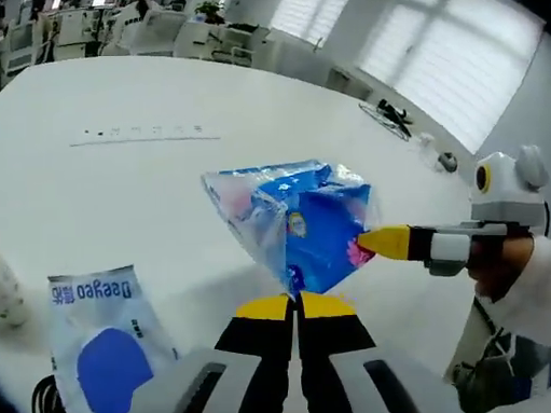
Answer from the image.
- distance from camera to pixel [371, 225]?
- 0.2 m
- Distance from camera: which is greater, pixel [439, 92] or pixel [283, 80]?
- pixel [439, 92]
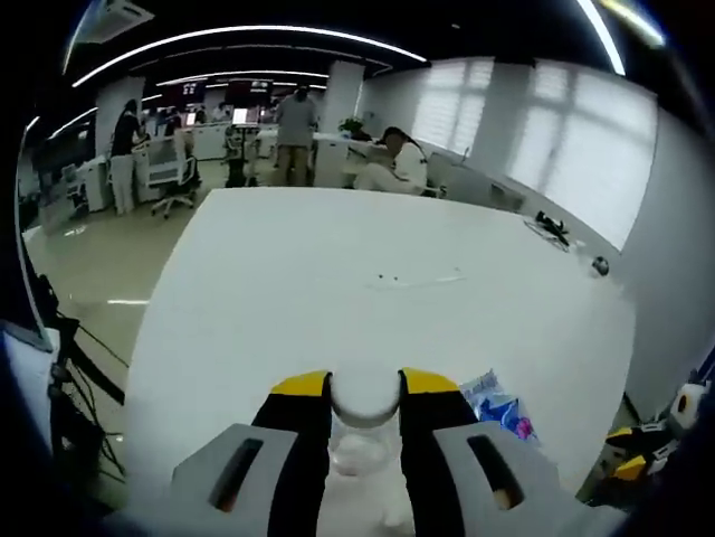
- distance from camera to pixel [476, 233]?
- 0.9 m
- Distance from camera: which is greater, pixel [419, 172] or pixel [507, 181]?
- pixel [507, 181]
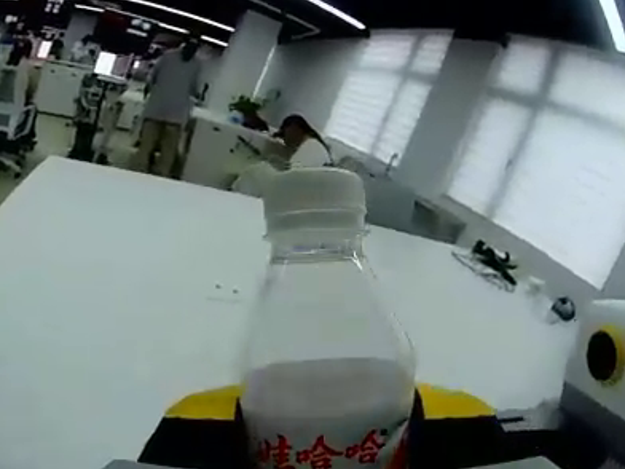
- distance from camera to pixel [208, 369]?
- 0.4 m
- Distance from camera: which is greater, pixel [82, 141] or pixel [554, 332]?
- pixel [82, 141]
